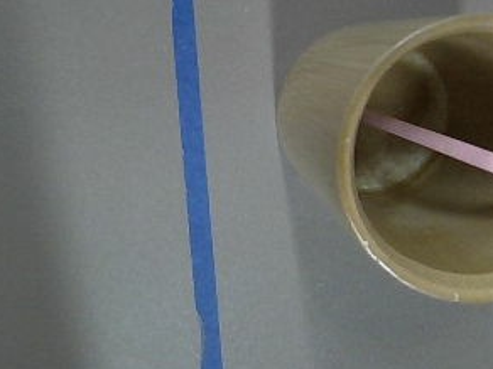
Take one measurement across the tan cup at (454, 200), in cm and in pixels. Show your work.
Real span ~ 7.8 cm
Edge pixels: (441, 18), (462, 301)
Span in the image = sqrt((462 - 441)**2 + (301 - 18)**2) = 284 px
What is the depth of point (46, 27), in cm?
33.2
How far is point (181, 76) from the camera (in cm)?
33.7
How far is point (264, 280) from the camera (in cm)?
34.8
